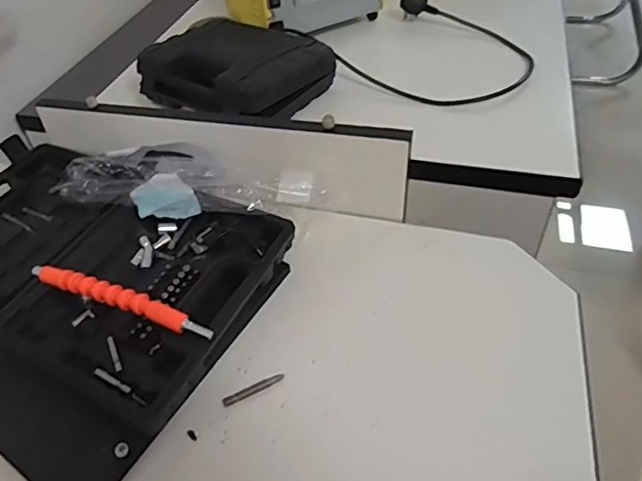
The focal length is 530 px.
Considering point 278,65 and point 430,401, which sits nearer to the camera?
point 430,401

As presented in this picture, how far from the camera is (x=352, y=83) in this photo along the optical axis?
2.227ft

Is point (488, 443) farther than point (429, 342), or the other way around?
point (429, 342)

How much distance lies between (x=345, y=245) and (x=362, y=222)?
0.03 metres

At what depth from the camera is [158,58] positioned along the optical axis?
1.987ft

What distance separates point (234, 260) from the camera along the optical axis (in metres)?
0.44

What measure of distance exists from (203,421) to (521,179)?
37.7cm

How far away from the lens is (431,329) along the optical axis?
1.412 ft

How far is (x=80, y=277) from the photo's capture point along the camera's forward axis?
40.4cm

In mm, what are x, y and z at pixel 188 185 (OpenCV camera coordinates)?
(-125, -51, 480)

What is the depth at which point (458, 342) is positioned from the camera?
0.42 m

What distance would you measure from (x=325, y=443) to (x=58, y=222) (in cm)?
32.9

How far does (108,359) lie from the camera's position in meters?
0.38

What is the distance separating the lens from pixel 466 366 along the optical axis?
1.332ft

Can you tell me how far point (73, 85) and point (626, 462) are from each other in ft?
4.10

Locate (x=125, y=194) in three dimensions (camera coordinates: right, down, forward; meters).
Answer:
(-0.189, -0.044, 0.489)

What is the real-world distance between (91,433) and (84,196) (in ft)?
0.72

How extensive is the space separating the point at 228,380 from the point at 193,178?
7.46 inches

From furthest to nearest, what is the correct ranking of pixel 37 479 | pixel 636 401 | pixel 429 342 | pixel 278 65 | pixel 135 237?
pixel 636 401 → pixel 278 65 → pixel 135 237 → pixel 429 342 → pixel 37 479

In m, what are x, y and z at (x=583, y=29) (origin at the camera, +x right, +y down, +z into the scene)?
(1.014, -0.839, 2.192)

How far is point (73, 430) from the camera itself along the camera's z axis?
351mm

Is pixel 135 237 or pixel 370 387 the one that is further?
pixel 135 237

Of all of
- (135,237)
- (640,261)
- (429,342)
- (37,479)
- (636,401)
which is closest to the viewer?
(37,479)
